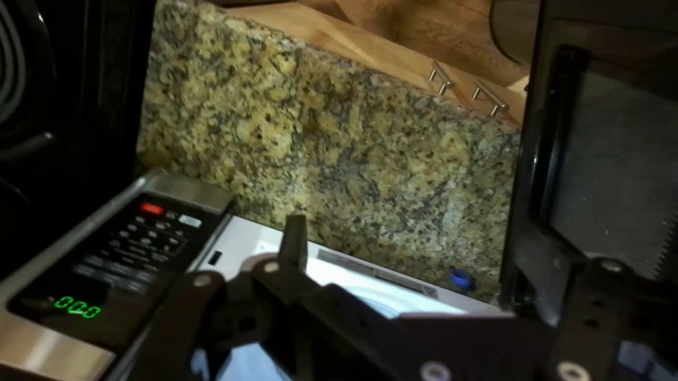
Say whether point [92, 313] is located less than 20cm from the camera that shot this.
No.

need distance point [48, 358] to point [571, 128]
Roughly 45cm.

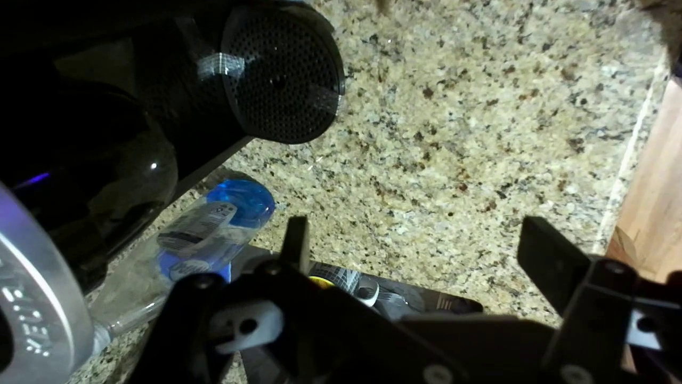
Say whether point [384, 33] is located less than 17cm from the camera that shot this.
No.

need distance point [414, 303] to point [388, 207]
Roughly 33cm.

